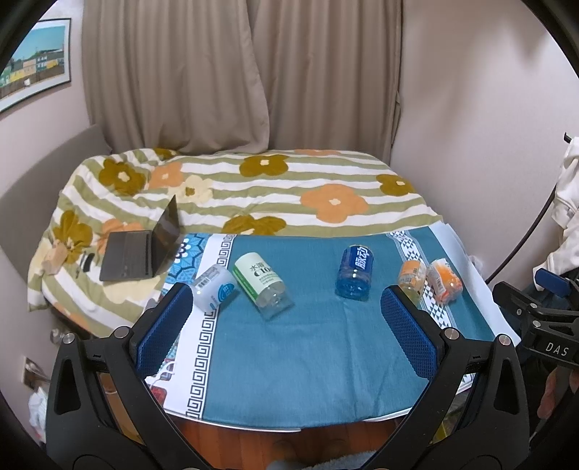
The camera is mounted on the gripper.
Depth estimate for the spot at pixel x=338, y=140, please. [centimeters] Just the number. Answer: 149.9
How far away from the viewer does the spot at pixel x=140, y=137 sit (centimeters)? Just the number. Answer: 124.2
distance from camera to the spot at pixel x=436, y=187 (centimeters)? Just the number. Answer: 102.9
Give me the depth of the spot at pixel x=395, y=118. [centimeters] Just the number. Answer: 128.5
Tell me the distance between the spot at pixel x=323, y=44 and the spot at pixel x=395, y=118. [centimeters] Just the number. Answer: 68.9
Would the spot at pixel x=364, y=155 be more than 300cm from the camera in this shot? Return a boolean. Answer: False
